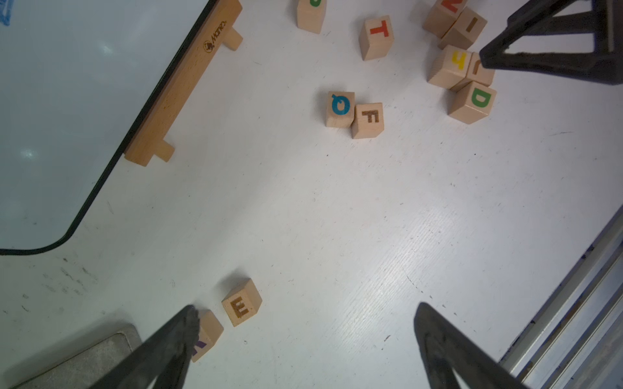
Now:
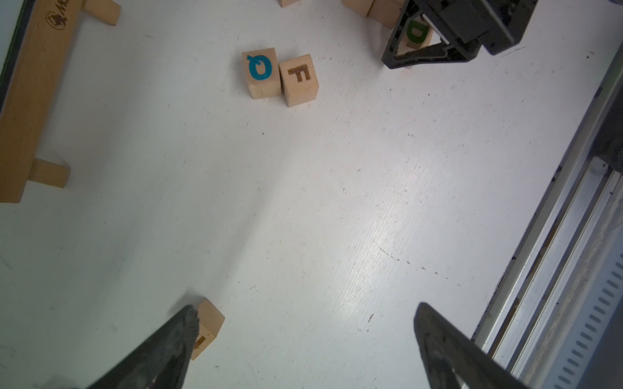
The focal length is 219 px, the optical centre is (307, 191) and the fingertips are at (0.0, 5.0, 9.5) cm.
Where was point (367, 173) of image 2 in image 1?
[407, 208]
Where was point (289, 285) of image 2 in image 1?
[321, 287]
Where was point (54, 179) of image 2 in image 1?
[164, 154]
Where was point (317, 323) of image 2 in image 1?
[338, 328]
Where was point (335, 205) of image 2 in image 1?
[375, 229]
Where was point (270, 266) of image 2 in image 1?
[309, 267]
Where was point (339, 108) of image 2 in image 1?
[394, 149]
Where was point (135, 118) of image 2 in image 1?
[232, 122]
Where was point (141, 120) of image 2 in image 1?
[236, 124]
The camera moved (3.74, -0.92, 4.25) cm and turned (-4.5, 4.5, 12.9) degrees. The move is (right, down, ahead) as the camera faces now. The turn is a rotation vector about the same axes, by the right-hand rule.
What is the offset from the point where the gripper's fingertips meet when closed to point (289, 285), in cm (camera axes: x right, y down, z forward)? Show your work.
In image 1: (321, 287)
Lens distortion: small
Corrected for the turn = (321, 287) rotated by (4.5, -4.5, -12.9) degrees = (322, 263)
Parallax in x = 322 - 289 = 33 px
Pixels from centre = 322 - 307 = 15 px
Depth = (focal length * move right - pixels from centre * move ahead) / parallax = (219 * 3.74 - 15 * 4.25) / 33 = (819.06 - 63.75) / 33 = 755.31 / 33 = 22.9 cm
Right of the camera: about -1.9 cm
Down from the camera: about 9.2 cm
From the fingertips = (right, down, depth) - fingertips = (-1.9, 9.2, 22.9) - (0.0, 5.0, 9.5) = (-1.9, 4.2, 13.4) cm
Would the fingertips close on that exact spot? no
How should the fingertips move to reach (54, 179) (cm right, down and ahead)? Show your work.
In image 1: (164, 154)
Lens distortion: small
Corrected for the turn = (164, 154) rotated by (4.5, -4.5, -12.9) degrees = (129, 171)
Parallax in x = 129 - 54 = 75 px
Pixels from centre = 129 - 307 = -178 px
Depth = (focal length * move right - pixels from centre * move ahead) / parallax = (219 * 3.74 - (-178) * 4.25) / 75 = (819.06 - (-756.5)) / 75 = 1575.56 / 75 = 21.0 cm
Right of the camera = (x - centre x) * depth / focal length = (54 - 307) * 21.0 / 219 = -24.3 cm
Down from the camera = (y - centre y) * depth / focal length = (179 - 191) * 21.0 / 219 = -1.2 cm
From the fingertips = (right, down, depth) - fingertips = (-24.3, -1.2, 21.0) - (0.0, 5.0, 9.5) = (-24.3, -6.2, 11.5) cm
Would the fingertips close on that exact spot? no
